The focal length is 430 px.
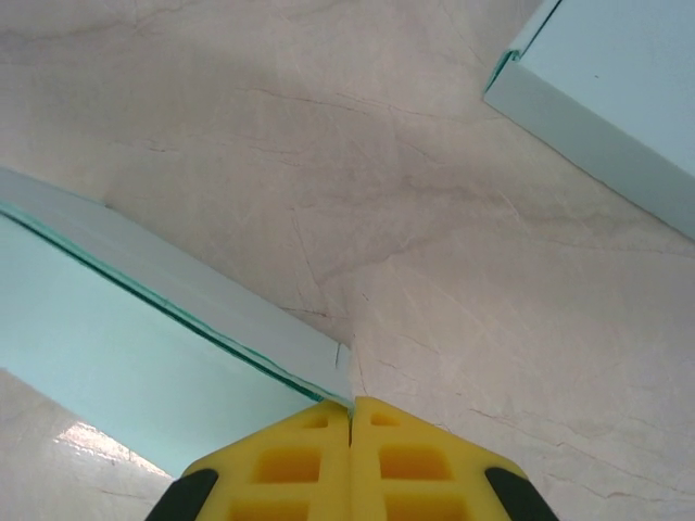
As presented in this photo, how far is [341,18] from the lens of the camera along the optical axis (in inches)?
9.22

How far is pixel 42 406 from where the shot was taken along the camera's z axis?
21.8cm

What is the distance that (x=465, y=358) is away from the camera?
22.0cm

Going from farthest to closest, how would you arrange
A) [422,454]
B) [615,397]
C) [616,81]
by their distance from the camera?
[615,397] → [616,81] → [422,454]

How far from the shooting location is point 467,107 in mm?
230

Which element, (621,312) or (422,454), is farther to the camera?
(621,312)

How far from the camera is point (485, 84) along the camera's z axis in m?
0.231

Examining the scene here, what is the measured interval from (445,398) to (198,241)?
0.153m

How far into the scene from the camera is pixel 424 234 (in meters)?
0.225

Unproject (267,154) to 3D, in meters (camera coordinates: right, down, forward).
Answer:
(-0.040, -0.058, 0.228)

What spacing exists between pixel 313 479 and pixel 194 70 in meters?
0.228

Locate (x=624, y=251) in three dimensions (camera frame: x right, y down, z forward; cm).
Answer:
(14.9, -0.6, 22.4)

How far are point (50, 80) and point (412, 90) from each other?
198mm

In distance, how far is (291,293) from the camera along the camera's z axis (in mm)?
223

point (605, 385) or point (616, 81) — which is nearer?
point (616, 81)

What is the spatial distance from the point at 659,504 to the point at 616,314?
0.097m

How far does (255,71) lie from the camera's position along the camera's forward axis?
23.2 centimetres

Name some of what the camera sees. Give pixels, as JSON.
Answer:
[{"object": "box", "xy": [130, 337]}]
